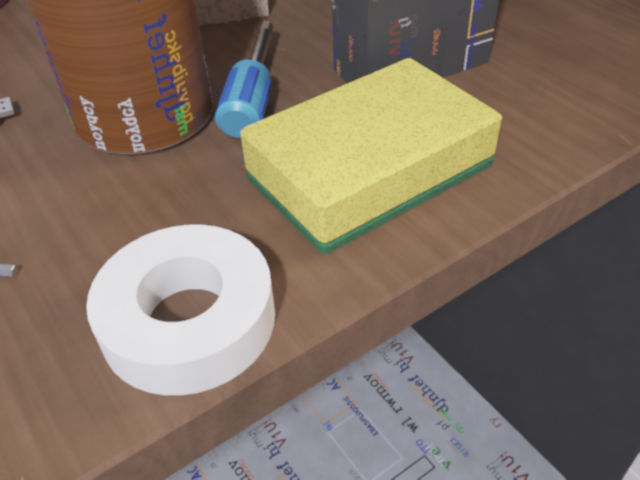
* **the screwdriver @ (246, 89) depth (millimeters):** 330
* **sensor-to-sponge @ (368, 151) distance (millimeters):** 282
* **the surface at (341, 75) depth from viewpoint (millimeters):** 376
* **the surface at (336, 49) distance from viewpoint (millimeters):** 370
